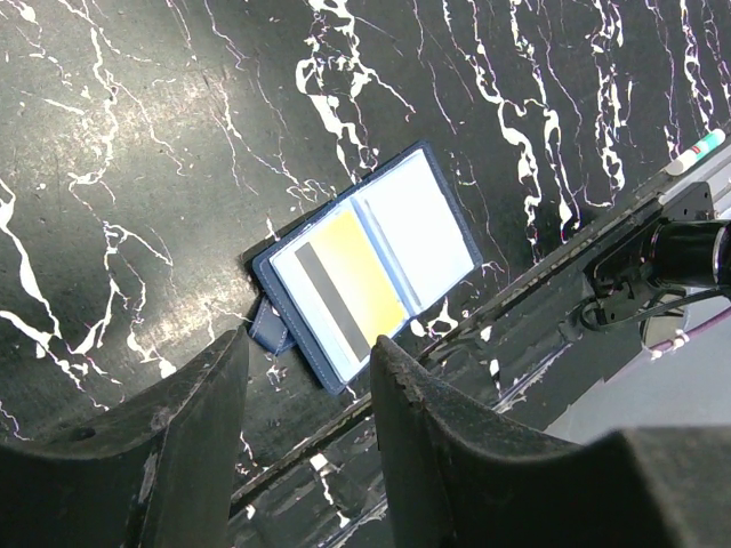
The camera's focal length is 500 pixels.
**From this vantage point, how far off is the point at x=192, y=396?**
The picture puts the point at x=192, y=396 at a depth of 9 centimeters.

**Estimate the camera's range to the point at x=266, y=300.**
The picture puts the point at x=266, y=300 at a depth of 29 centimeters.

**Are the camera and the point at x=233, y=78 less than 40 centimeters apart? Return a boolean.**
true

